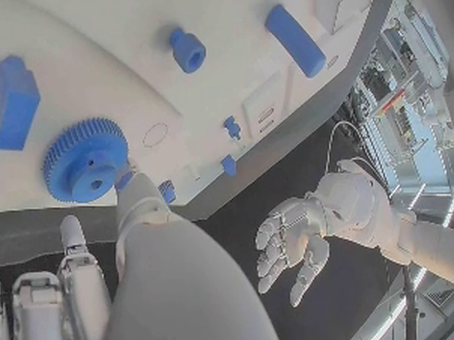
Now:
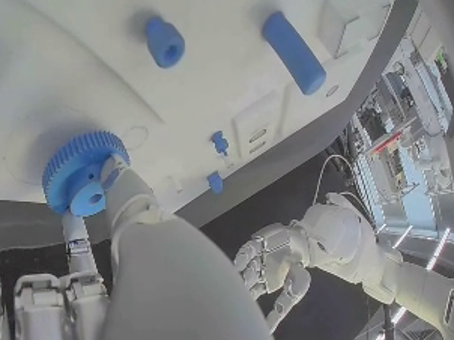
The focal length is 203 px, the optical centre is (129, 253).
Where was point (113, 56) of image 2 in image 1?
[142, 66]
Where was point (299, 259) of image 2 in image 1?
[317, 230]
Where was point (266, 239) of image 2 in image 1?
[284, 215]
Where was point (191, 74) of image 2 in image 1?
[206, 71]
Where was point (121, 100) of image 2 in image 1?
[145, 102]
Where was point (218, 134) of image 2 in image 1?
[230, 119]
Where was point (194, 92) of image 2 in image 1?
[209, 86]
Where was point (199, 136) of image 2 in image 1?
[213, 124]
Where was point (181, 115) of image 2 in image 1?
[197, 108]
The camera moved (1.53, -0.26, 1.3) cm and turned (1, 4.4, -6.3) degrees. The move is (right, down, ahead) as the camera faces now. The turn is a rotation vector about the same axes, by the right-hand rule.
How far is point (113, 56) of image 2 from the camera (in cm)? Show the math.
Same point in image 1: (142, 66)
Lens distortion: too large to triangulate
Depth: about 7.6 cm
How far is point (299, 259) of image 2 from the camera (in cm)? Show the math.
Same point in image 1: (317, 230)
Lens distortion: too large to triangulate
Depth: about 26.0 cm
